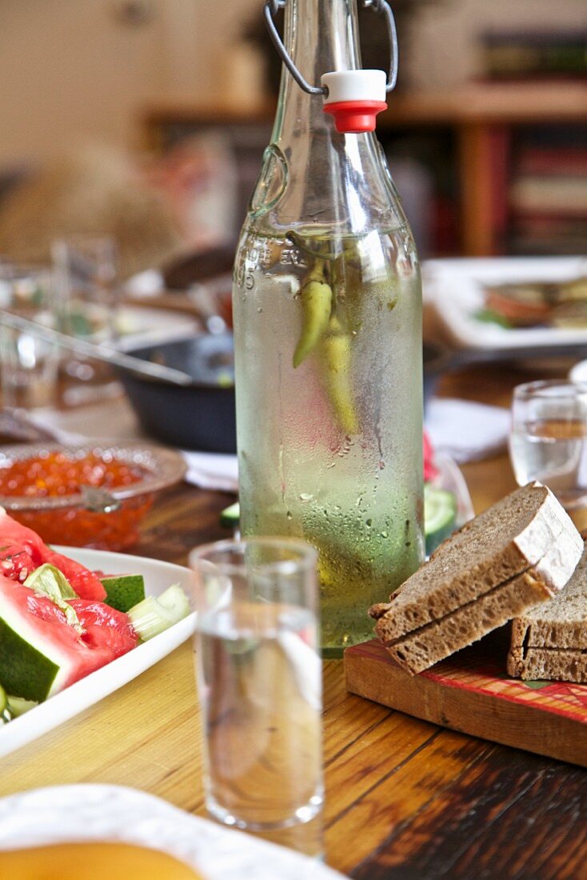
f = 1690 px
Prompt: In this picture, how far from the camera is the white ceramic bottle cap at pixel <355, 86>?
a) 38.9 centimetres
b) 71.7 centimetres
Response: b)

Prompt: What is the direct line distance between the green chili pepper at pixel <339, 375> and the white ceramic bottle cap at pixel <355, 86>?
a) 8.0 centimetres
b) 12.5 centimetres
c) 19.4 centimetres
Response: b)

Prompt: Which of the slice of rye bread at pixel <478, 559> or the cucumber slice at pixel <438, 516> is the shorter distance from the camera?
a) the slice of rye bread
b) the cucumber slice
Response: a)

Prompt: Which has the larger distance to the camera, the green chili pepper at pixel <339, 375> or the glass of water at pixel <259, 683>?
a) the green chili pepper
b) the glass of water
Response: a)

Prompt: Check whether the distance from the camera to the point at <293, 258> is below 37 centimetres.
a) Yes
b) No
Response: b)

